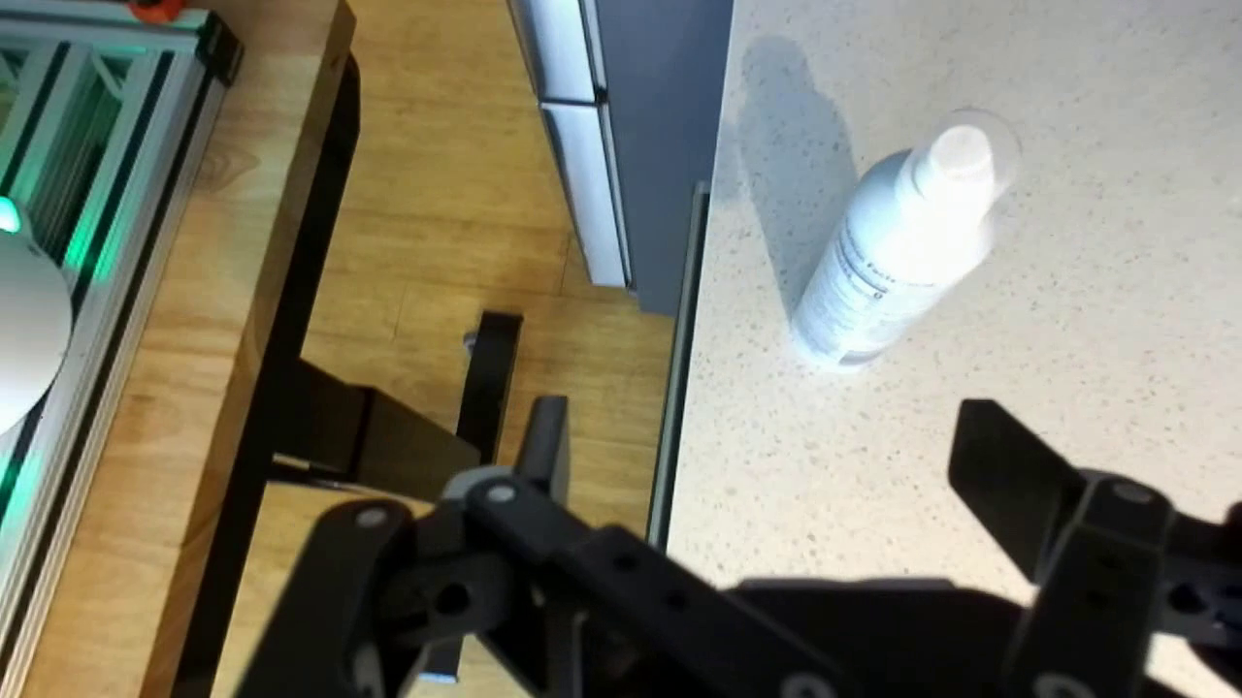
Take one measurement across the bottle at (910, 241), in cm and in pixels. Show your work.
True span ≈ 5.7 cm
Opposite edges: (858, 185), (952, 286)
Span in the image = √((952 − 858)² + (286 − 185)²) = 138 px
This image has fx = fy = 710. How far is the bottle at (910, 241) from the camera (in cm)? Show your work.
Distance from the camera = focal length × true span ÷ span in the image = 710 × 5.7 ÷ 138 = 29.3 cm
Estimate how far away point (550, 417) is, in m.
0.143
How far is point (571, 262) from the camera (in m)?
1.447
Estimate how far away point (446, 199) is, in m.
1.488
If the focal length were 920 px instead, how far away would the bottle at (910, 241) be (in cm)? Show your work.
Distance from the camera = focal length × true span ÷ span in the image = 920 × 5.7 ÷ 138 = 38.0 cm
